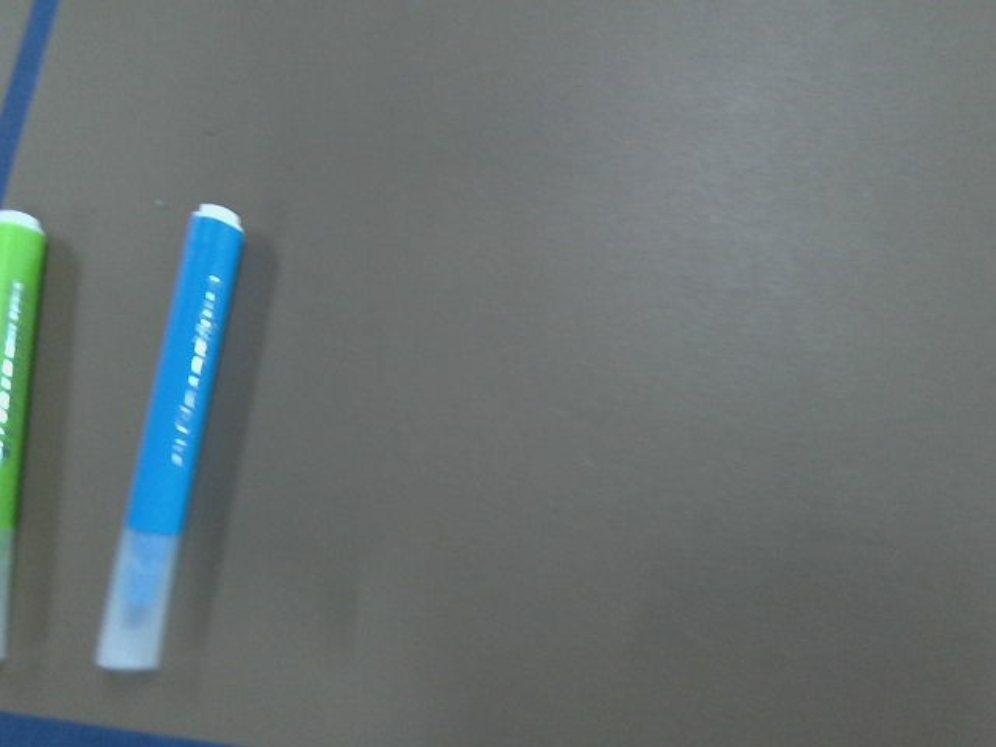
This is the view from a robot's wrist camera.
Prompt: What's the distance to the green highlighter from the camera position? Answer in a sentence.
Response: From the lens, the green highlighter is about 0.216 m away.

Prompt: What is the longest dimension of the blue pen? Answer in a sentence.
Response: The estimate for the length of the blue pen is 0.133 m.

Prompt: Estimate the distance between the camera and the blue pen. Answer in a sentence.
Response: From where the picture was taken, the blue pen is about 0.196 m away.

